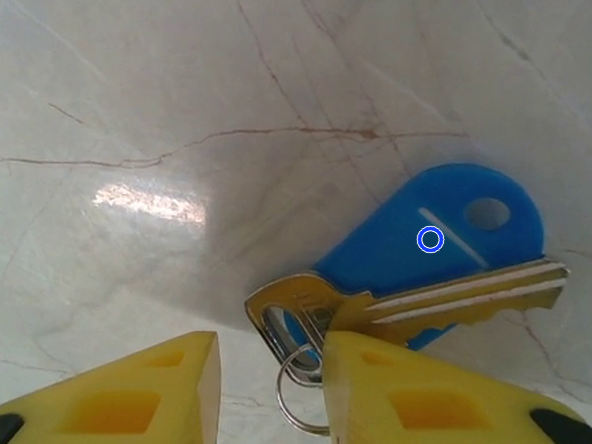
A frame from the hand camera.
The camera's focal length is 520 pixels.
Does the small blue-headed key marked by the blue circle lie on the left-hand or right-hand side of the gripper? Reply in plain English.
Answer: The side of the gripper that the small blue-headed key marked by the blue circle is on is the right.
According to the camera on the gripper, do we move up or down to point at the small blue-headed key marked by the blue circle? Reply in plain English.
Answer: To point right at the small blue-headed key marked by the blue circle, the image-frame shift for the gripper is up.
